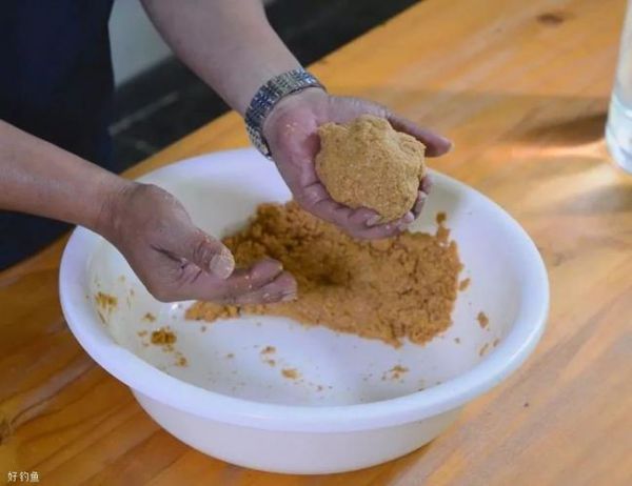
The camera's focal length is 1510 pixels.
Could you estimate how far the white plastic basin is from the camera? 3.8 ft
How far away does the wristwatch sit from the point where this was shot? 3.8 ft
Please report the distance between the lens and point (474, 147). 4.4 ft
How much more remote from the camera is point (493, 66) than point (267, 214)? 0.7 ft
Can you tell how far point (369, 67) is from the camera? 4.7 ft
